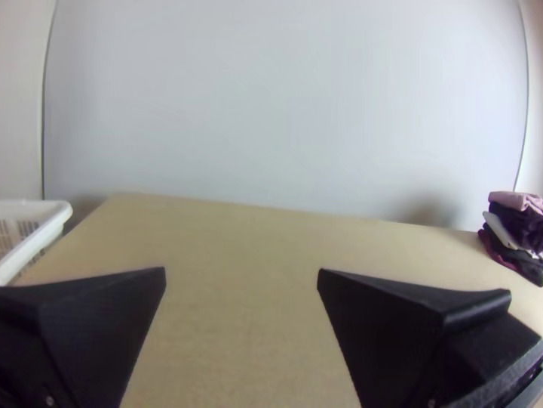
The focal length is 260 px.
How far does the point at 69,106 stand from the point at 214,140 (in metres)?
0.442

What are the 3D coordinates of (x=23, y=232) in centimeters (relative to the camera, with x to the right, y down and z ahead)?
(-50.3, 5.6, 34.8)

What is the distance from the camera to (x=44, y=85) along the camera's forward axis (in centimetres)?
48.8

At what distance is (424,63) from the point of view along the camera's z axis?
60.2 cm

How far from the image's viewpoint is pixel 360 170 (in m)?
0.707

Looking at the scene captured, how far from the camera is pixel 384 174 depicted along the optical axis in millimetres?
721

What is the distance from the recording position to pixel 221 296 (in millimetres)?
285

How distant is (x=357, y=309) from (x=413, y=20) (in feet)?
2.798

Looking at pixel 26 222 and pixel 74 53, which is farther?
pixel 74 53

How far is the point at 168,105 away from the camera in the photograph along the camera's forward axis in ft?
1.899

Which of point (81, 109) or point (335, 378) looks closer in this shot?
point (335, 378)

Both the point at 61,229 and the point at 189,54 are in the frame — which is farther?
the point at 189,54

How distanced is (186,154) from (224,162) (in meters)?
0.099

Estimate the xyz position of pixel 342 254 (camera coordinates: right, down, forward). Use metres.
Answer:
(0.122, 0.085, 0.430)

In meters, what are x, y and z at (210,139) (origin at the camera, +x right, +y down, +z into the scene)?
(-0.149, -0.162, 0.626)

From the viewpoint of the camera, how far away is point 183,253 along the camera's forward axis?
352mm

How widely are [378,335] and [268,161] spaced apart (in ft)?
2.033

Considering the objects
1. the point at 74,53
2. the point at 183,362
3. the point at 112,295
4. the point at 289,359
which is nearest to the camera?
the point at 112,295

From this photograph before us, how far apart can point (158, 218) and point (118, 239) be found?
10.0 centimetres

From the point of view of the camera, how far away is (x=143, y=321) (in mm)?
76

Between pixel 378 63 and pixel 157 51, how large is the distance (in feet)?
1.887

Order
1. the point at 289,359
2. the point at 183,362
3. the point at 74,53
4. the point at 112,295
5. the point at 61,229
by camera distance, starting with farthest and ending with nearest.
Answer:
1. the point at 74,53
2. the point at 61,229
3. the point at 289,359
4. the point at 183,362
5. the point at 112,295

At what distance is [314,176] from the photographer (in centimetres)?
69.6
